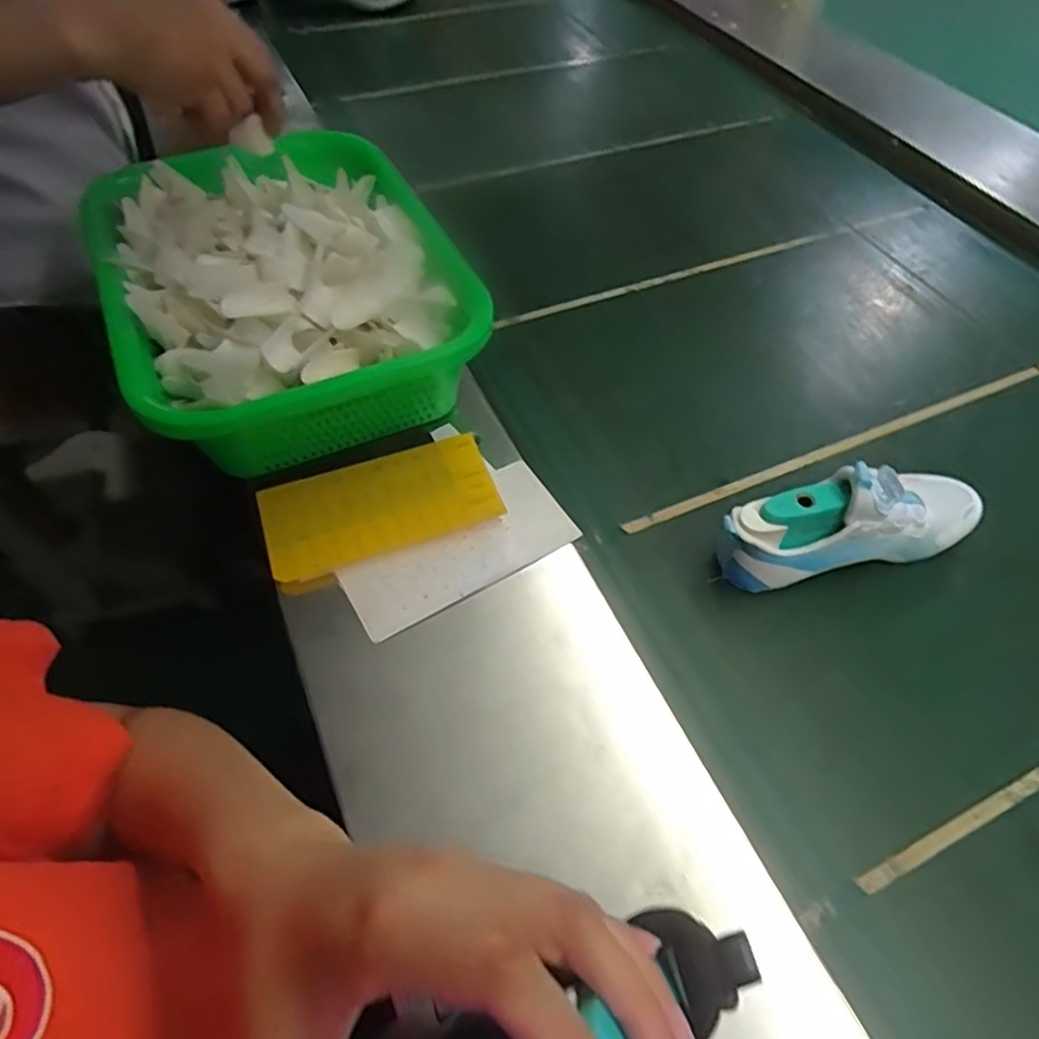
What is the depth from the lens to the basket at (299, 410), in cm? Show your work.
Edge pixels: (115, 377), (485, 285)
True size across the line of sight ≈ 37.0 cm
Size in the image = √((485 - 115)² + (377 - 285)²) = 381 px
Focal length ≈ 640 px
Depth = focal length × true size / size in the image = 640 × 37.0 / 381 = 62.2 cm
